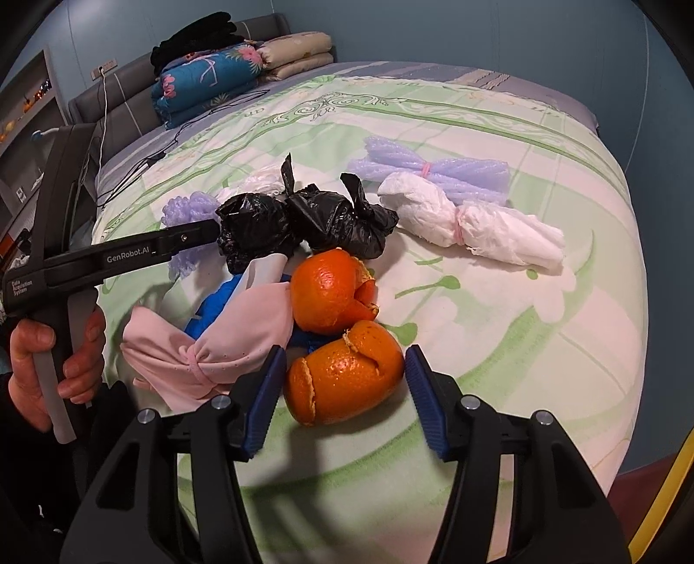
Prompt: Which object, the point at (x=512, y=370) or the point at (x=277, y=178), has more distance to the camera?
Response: the point at (x=277, y=178)

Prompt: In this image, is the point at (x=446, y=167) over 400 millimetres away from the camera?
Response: no

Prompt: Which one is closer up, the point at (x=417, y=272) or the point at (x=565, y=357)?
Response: the point at (x=565, y=357)

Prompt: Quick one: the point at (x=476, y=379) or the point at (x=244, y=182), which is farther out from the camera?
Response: the point at (x=244, y=182)

